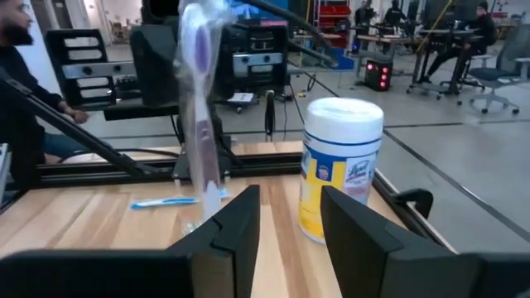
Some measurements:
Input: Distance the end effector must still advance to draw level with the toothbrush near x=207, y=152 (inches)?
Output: approximately 2.7 inches
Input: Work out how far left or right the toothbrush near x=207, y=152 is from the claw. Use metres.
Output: 0.048 metres to the left
